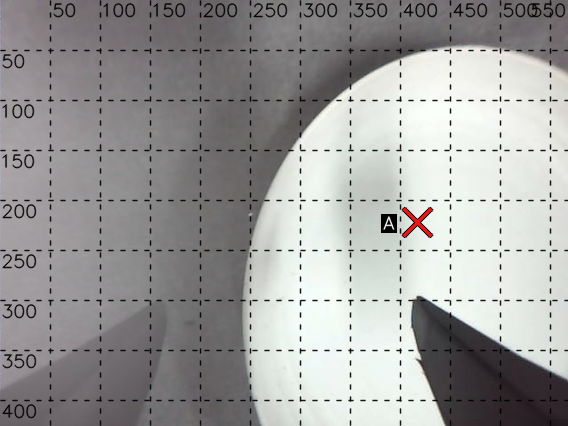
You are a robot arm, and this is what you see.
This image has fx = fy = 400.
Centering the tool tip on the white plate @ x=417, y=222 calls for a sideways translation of 5.5 cm right.
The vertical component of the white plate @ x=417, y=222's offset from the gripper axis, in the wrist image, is 0.5 cm up.
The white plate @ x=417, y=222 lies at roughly 17.7 cm from the camera.
